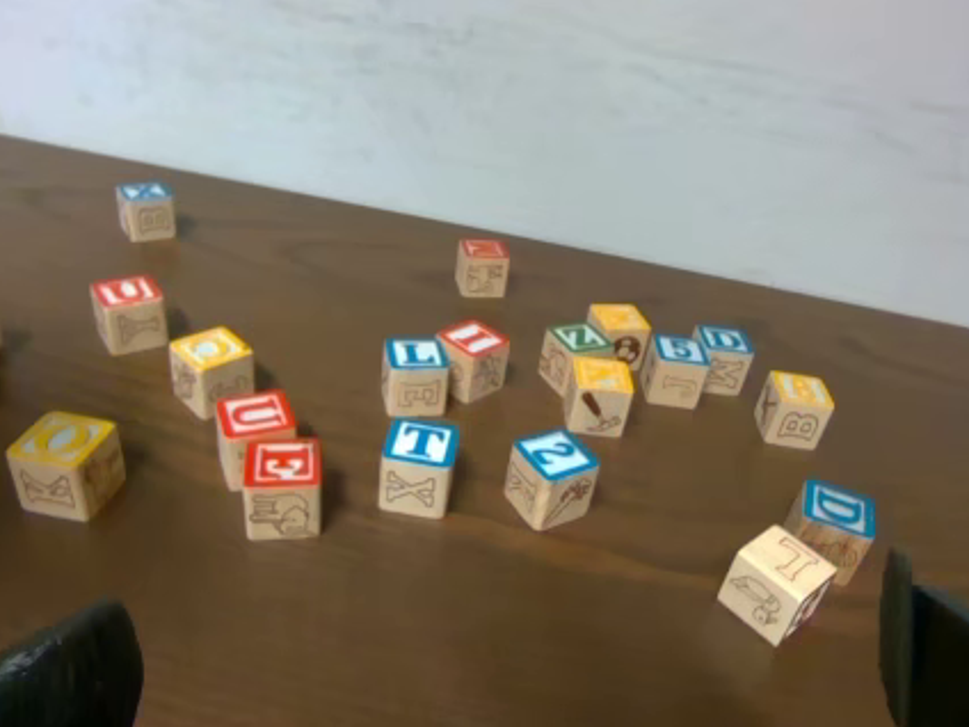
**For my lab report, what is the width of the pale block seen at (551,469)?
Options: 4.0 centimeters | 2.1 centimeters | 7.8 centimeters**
4.0 centimeters

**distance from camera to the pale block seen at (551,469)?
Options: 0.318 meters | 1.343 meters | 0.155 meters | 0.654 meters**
0.318 meters

